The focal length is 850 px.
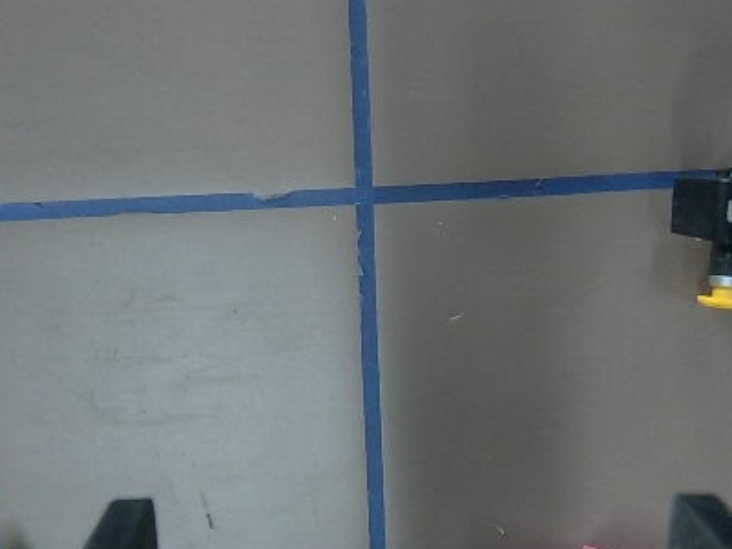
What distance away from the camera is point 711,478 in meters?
0.509

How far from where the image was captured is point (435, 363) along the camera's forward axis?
49.8 centimetres

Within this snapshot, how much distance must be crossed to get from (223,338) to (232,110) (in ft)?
0.427

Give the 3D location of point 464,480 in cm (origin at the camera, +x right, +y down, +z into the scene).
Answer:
(5.9, 12.3, 50.7)

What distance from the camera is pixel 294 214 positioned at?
486 millimetres

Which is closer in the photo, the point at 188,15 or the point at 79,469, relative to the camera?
the point at 188,15

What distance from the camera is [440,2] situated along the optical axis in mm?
472

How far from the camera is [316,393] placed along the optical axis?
50.0 cm

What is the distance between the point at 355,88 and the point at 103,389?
228mm

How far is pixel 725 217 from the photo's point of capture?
1.415 feet

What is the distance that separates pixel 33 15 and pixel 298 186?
172 millimetres

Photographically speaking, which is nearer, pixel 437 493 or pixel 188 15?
pixel 188 15

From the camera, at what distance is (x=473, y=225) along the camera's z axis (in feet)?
1.600

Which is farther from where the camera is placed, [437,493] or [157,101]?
[437,493]

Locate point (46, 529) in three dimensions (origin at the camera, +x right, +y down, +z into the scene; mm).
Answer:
(-194, 155, 510)

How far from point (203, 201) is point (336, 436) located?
0.158 metres

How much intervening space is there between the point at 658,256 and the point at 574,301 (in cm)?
5.4

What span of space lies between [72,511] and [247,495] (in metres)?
0.107

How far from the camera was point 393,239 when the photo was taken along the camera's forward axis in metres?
0.488

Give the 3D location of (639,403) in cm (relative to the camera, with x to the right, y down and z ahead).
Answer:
(16.1, 7.6, 50.2)

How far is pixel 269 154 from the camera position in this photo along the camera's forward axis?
0.482 m
